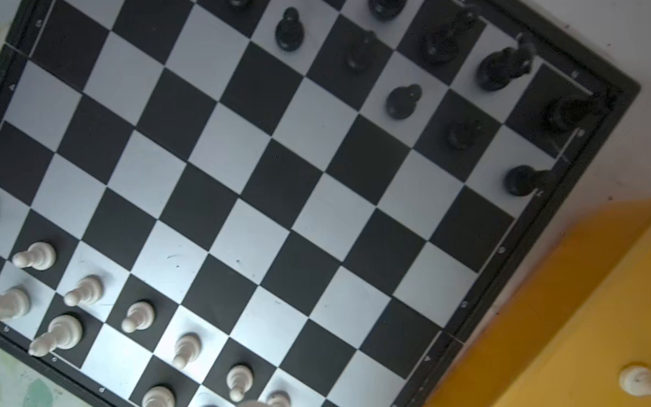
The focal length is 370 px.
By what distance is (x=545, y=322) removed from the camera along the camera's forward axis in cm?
20.3

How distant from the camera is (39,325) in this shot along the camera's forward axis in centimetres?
19.5

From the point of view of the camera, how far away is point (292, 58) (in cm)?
21.9

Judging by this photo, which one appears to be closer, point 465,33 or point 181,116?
point 181,116

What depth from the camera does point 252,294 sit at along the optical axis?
0.701 feet

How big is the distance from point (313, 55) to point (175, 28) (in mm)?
79

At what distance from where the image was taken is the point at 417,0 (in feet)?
0.75

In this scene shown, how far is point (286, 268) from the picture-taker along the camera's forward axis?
217 mm

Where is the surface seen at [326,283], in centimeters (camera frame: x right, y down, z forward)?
(0.0, 4.6, 22.0)

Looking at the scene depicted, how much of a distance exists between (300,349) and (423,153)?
129 mm

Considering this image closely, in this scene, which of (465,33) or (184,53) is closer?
(184,53)

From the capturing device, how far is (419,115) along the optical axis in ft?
0.75

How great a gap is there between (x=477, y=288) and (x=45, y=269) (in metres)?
0.26

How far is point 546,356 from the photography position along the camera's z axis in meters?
0.19

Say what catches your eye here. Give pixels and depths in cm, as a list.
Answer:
- square black-and-silver chessboard (223, 147): 21.3 cm

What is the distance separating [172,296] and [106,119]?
0.345 ft

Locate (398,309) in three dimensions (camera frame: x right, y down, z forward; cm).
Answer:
(4.2, 6.1, 22.7)
